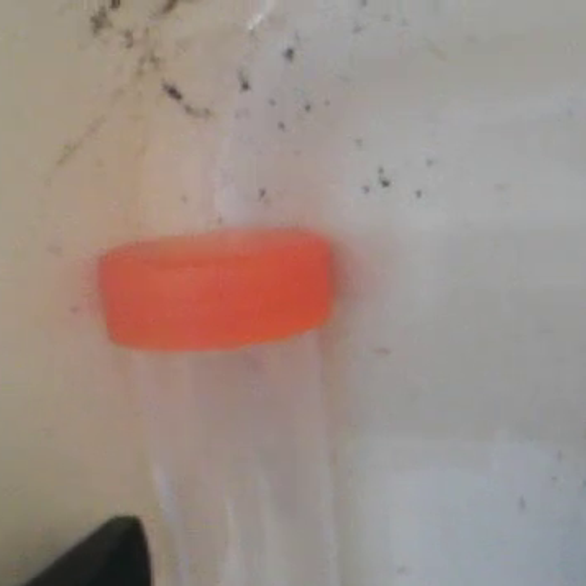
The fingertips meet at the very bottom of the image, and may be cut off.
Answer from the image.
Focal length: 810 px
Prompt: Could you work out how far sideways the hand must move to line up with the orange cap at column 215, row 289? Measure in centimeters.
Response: Roughly 2.2 centimeters left for the orange cap at column 215, row 289.

